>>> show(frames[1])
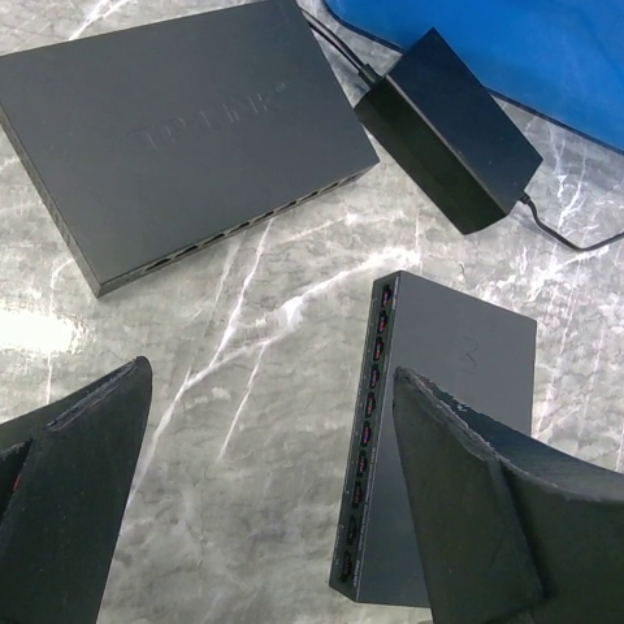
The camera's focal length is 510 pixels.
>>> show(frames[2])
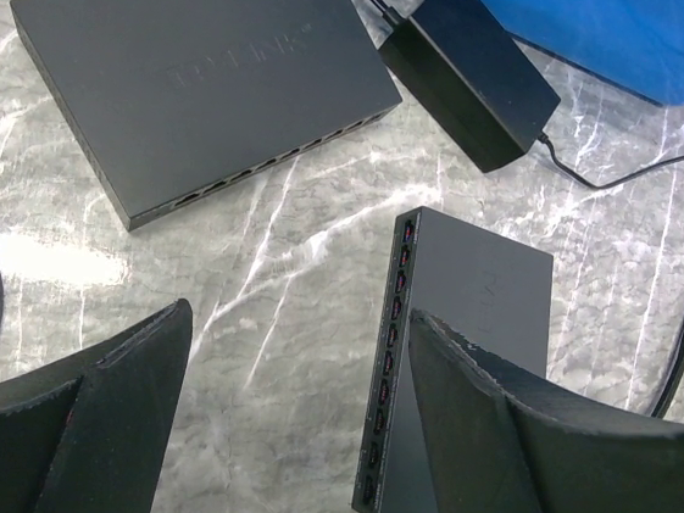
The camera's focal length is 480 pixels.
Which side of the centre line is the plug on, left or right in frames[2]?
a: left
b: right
b
